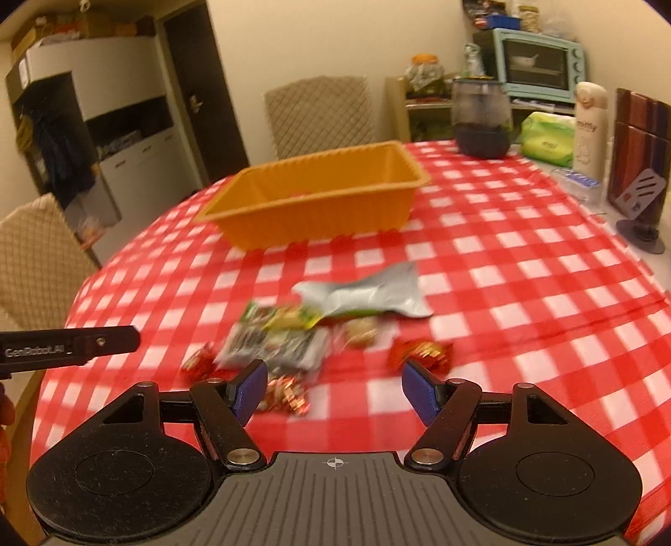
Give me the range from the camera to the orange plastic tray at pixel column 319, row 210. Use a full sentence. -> The distance between the lens and the orange plastic tray at pixel column 319, row 210 is 34.3 centimeters.
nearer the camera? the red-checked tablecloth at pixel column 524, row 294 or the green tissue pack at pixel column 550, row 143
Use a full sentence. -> Looking at the red-checked tablecloth at pixel column 524, row 294 and the green tissue pack at pixel column 550, row 143, what sits nearer the lens is the red-checked tablecloth.
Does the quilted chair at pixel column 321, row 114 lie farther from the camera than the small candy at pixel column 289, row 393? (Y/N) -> Y.
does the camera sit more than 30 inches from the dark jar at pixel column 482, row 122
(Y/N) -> N.
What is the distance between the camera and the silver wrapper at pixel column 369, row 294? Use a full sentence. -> In camera coordinates, the silver wrapper at pixel column 369, row 294 has a depth of 25.6 centimeters.
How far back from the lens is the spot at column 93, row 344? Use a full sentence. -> Relative to the camera, the spot at column 93, row 344 sits at a depth of 15.4 centimeters.
